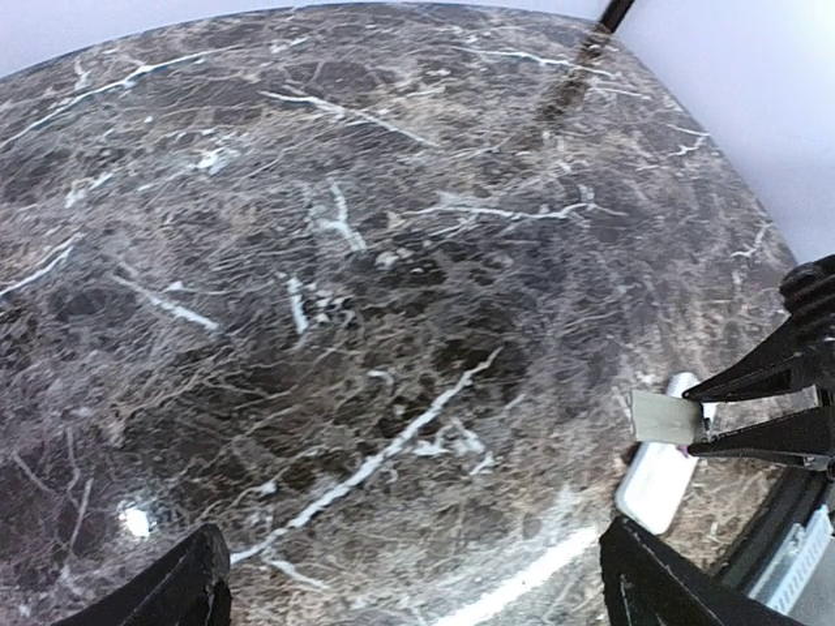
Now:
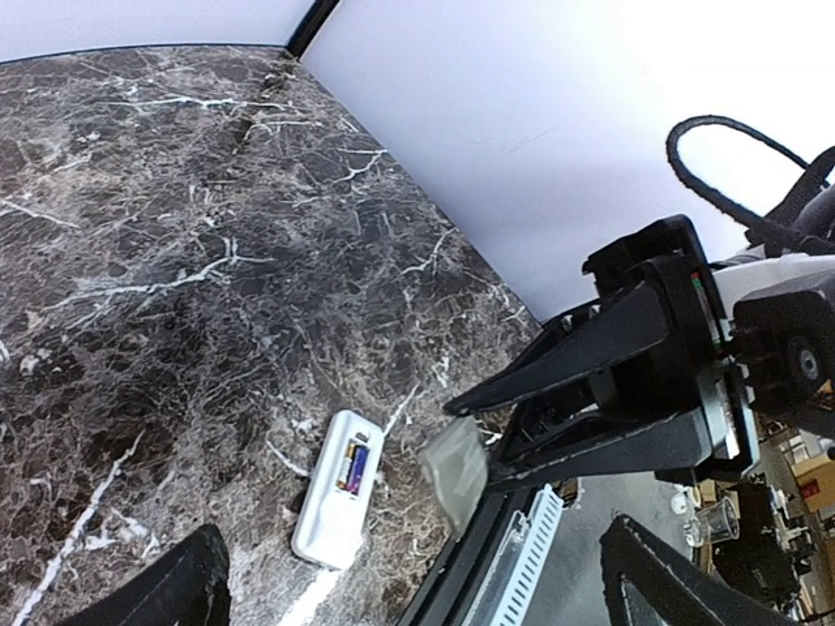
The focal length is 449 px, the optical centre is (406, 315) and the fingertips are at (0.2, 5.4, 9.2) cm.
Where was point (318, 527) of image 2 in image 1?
[649, 483]
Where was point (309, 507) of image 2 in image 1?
[643, 462]
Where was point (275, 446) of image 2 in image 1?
[620, 393]
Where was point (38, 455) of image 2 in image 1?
[384, 348]
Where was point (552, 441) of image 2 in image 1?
out of view
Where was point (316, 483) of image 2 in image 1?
[654, 437]
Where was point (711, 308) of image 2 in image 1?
out of view
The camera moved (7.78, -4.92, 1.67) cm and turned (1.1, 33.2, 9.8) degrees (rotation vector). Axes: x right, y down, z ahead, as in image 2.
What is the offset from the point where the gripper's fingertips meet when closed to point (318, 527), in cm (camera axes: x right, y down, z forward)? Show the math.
Match in image 1: (649, 483)
Lens distortion: too large to triangulate
Estimated depth ≈ 29.5 cm
Right of the camera ≈ -6.3 cm
Down from the camera ≈ 15.3 cm
Offset = (right, down, depth) − fingertips = (-6.3, 15.3, 29.5) − (0.2, 5.4, 9.2) = (-6.5, 9.9, 20.3) cm
Would closing now pinch that exact spot? no
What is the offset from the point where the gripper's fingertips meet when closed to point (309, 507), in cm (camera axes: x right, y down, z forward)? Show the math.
Match in image 1: (643, 462)
Lens distortion: too large to triangulate
Estimated depth ≈ 30.2 cm
Right of the camera ≈ -7.1 cm
Down from the camera ≈ 14.1 cm
Offset = (right, down, depth) − fingertips = (-7.1, 14.1, 30.2) − (0.2, 5.4, 9.2) = (-7.3, 8.7, 21.0) cm
Would closing now pinch that exact spot? no
